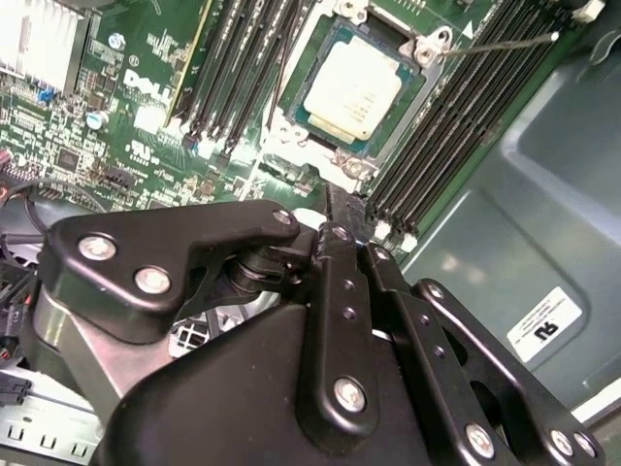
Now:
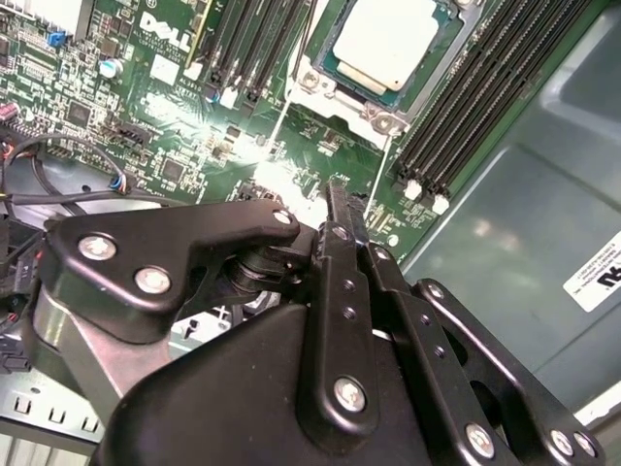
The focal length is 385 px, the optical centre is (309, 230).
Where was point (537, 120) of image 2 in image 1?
[497, 167]
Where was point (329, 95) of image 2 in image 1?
[302, 144]
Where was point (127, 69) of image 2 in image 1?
[112, 120]
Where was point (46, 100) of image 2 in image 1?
[37, 147]
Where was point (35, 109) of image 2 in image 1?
[27, 155]
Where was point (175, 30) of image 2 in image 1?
[156, 85]
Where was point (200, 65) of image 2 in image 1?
[179, 120]
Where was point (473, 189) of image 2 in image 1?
[441, 227]
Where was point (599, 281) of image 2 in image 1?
[535, 333]
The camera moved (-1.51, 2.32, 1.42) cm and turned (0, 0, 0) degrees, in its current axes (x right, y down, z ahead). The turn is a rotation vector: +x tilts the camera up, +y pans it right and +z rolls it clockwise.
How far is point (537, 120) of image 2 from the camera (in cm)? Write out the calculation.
Match in image 1: (497, 167)
Lens distortion: small
Without the rotation = (497, 167) rotated by (0, 0, 0) degrees = (497, 167)
Disparity in y = 167 - 120 = 47 px
Pixels from centre = 167 - 230 = -63 px
Depth = (focal length * move down - pixels from centre * move ahead) / disparity = (385 * 2.32 - (-63) * 1.42) / 47 = (893.2 - (-89.46)) / 47 = 982.66 / 47 = 20.9 cm
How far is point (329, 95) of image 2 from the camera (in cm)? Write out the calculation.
Match in image 1: (302, 144)
Lens distortion: small
Without the rotation = (302, 144) rotated by (0, 0, 0) degrees = (302, 144)
Disparity in y = 144 - 95 = 49 px
Pixels from centre = 144 - 230 = -86 px
Depth = (focal length * move down - pixels from centre * move ahead) / disparity = (385 * 2.32 - (-86) * 1.42) / 49 = (893.2 - (-122.12)) / 49 = 1015.32 / 49 = 20.7 cm
